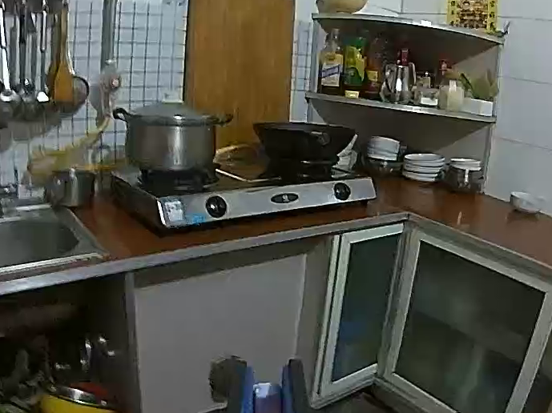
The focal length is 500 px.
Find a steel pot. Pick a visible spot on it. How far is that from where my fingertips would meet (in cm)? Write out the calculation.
Where the fingertips would meet: pixel (264, 384), depth ≈ 13.1 cm
Steel pot: pixel (170, 137), depth ≈ 119.6 cm
Forward = object depth − fingertip depth = 119.6 − 13.1 = 106.5 cm
Right of the fingertips ≈ -23.6 cm
Down from the fingertips ≈ -33.0 cm
Total distance = √(forward² + right² + down²) = √(106.5² + (-23.6)² + (-33.0)²) = 114.0 cm
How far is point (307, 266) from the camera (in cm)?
142.2
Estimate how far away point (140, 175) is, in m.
1.302
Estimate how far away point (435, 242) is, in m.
1.433
